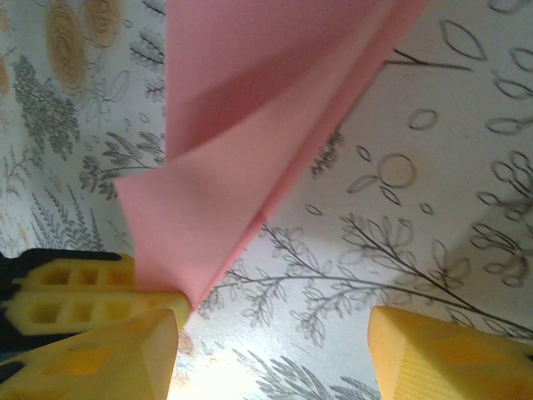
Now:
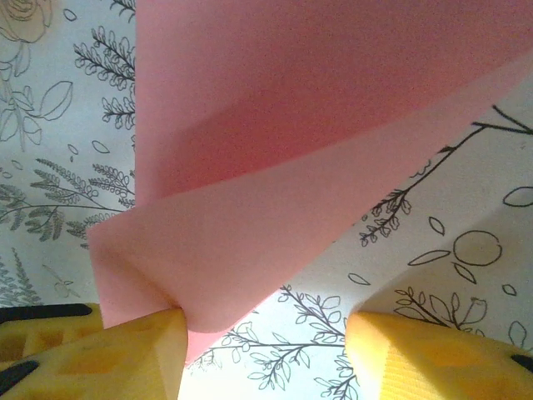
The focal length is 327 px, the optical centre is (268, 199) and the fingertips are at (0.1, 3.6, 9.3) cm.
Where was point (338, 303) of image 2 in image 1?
[301, 235]
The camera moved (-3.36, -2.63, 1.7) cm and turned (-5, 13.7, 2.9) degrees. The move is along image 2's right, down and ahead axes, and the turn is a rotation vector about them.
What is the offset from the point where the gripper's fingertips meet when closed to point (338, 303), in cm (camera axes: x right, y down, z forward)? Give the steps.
Match in image 1: (301, 235)
Lens distortion: small
Without the rotation = (301, 235) rotated by (5, -13.7, -2.9) degrees = (223, 207)
Shift in x = 223 − 338 = -115 px
Pixels from centre = 223 − 268 = -45 px
Depth = (focal length × move right − pixels from centre × move ahead) ÷ shift = (327 × (-3.36) − (-45) × 1.7) ÷ (-115) = (-1098.72 − (-76.5)) ÷ (-115) = -1022.22 ÷ (-115) = 8.9 cm
Right of the camera = (x − centre x) × depth ÷ focal length = (338 − 268) × 8.9 ÷ 327 = 1.9 cm
Down from the camera = (y − centre y) × depth ÷ focal length = (303 − 199) × 8.9 ÷ 327 = 2.8 cm
From the fingertips = (right, down, depth) − fingertips = (1.9, 2.8, 8.9) − (0.1, 3.6, 9.3) = (1.8, -0.8, -0.4) cm
Would closing now pinch that exact spot? yes
